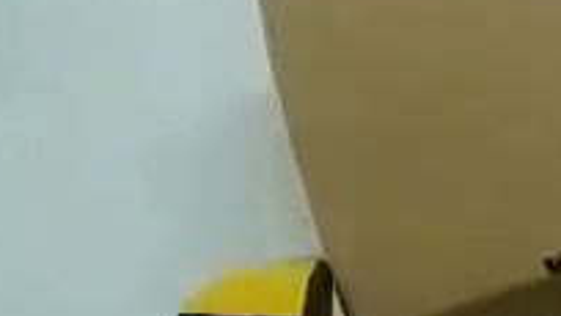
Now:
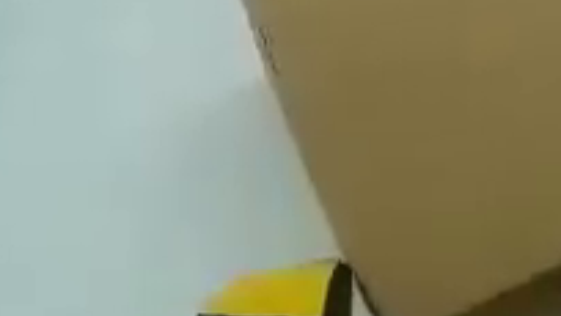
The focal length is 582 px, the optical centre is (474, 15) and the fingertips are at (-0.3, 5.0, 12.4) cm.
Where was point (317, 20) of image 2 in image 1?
[327, 38]
